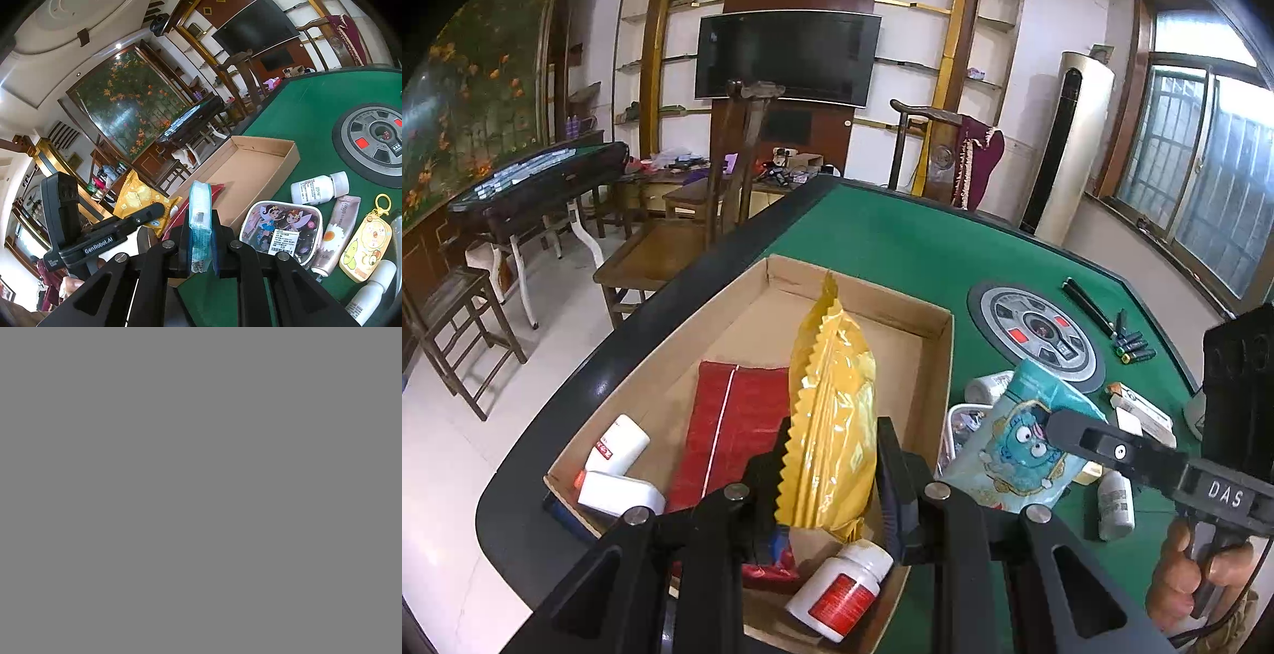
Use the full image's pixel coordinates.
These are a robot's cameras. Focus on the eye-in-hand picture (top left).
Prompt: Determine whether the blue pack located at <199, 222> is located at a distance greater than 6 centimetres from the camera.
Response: yes

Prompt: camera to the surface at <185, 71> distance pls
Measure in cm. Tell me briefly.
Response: Around 303 centimetres.

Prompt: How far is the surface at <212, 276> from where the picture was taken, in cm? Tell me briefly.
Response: Looks like 18 centimetres.

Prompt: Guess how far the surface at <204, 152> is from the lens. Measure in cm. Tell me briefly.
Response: Roughly 276 centimetres from the viewpoint.

